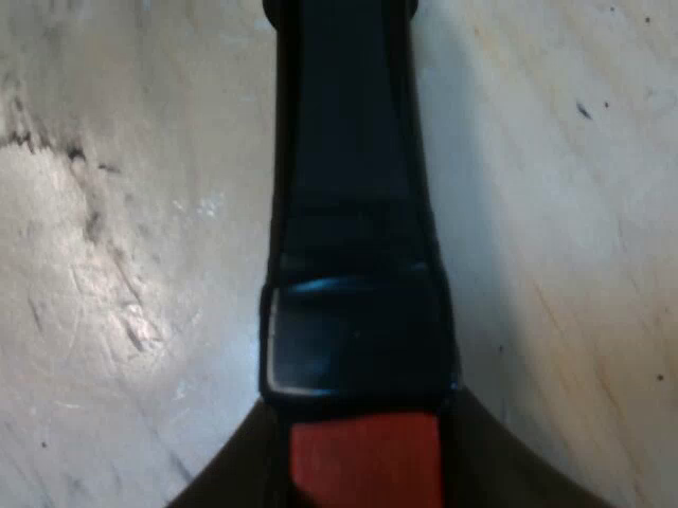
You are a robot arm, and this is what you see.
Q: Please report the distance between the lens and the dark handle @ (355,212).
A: About 3.7 inches from the camera.
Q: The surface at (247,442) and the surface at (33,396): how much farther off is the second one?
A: Something like 1.7 inches.
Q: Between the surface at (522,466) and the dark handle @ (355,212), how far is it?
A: I'd say 1.6 inches.
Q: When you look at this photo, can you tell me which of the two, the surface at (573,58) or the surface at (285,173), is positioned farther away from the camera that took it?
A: The surface at (573,58) is farther.
